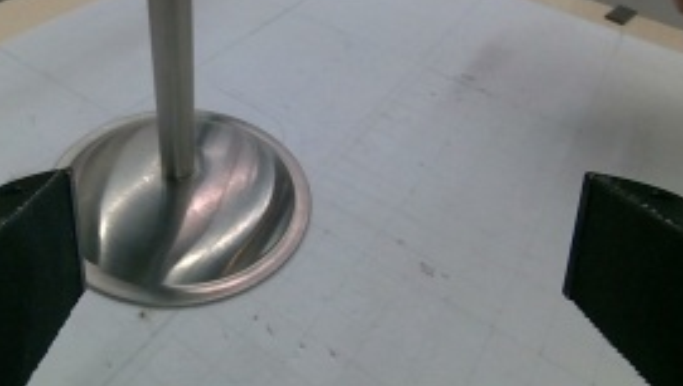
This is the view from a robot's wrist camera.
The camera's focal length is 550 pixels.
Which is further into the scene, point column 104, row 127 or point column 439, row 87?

point column 439, row 87

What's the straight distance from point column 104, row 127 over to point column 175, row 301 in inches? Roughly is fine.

approx. 5 inches

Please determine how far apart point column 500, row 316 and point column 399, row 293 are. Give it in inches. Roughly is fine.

approx. 2 inches

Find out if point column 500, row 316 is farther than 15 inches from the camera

nope

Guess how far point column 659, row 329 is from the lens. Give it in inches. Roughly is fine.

approx. 3 inches

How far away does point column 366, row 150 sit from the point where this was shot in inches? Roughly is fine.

approx. 14 inches

